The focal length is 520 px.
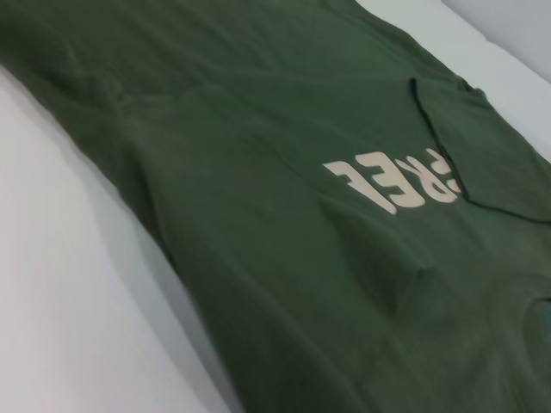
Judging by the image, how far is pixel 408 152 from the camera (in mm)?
419

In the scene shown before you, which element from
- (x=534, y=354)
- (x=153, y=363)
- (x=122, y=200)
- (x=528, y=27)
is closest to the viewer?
(x=153, y=363)

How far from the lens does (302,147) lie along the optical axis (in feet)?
1.152

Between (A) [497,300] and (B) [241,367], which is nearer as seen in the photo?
(B) [241,367]

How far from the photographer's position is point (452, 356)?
266 mm

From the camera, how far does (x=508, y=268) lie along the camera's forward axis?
1.163 ft

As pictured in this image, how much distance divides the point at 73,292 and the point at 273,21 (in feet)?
1.218

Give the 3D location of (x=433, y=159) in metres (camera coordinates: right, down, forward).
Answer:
(0.133, -0.041, 0.428)

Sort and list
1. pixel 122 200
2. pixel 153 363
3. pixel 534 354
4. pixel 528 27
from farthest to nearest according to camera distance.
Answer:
pixel 528 27 > pixel 534 354 > pixel 122 200 > pixel 153 363

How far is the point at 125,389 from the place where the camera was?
0.616 feet

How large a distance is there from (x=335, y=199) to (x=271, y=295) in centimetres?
10.3

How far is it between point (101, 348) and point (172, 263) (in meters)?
0.053

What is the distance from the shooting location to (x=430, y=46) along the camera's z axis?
26.72 inches

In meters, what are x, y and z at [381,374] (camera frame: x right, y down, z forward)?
(0.050, 0.074, 0.235)

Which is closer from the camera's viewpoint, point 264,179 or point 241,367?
point 241,367

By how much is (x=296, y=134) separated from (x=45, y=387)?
0.772 ft

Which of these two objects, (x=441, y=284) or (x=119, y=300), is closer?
(x=119, y=300)

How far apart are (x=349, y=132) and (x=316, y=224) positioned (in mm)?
131

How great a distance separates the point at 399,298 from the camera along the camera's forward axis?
0.884ft

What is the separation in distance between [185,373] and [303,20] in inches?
16.85

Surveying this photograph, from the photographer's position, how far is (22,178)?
0.234m

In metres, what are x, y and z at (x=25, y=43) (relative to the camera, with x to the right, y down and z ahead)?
(-0.130, -0.089, 0.282)

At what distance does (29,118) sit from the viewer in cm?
26.3
